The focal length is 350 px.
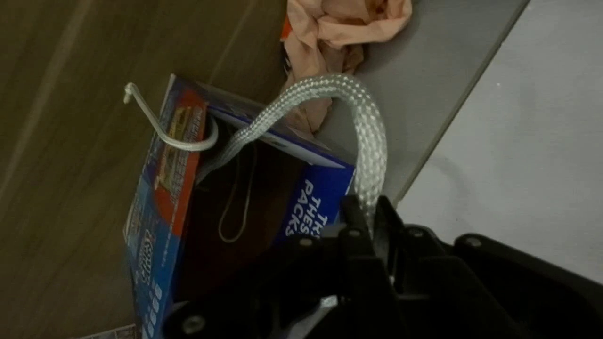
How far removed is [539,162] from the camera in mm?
306

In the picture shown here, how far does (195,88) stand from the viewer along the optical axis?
1.137 ft

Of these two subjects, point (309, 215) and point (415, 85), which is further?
point (415, 85)

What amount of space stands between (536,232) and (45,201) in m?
0.55

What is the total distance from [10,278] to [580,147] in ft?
2.18

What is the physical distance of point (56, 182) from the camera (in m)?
0.44

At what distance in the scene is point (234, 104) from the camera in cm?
35.1

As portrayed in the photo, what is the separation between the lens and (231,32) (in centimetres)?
47.0

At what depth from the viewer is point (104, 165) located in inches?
18.18

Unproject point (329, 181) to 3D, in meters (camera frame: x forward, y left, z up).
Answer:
(0.381, -0.029, -0.011)

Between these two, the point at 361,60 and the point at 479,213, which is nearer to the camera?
the point at 479,213

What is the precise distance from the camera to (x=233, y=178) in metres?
0.55

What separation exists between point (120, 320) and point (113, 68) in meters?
0.40

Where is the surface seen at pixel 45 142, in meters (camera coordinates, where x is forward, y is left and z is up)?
(0.421, 0.314, 0.035)

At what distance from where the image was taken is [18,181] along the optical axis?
1.390 feet

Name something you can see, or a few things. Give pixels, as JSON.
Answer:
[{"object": "thinner rope", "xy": [186, 146]}, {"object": "thicker rope", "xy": [371, 146]}]

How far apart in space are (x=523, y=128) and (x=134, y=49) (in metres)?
0.44
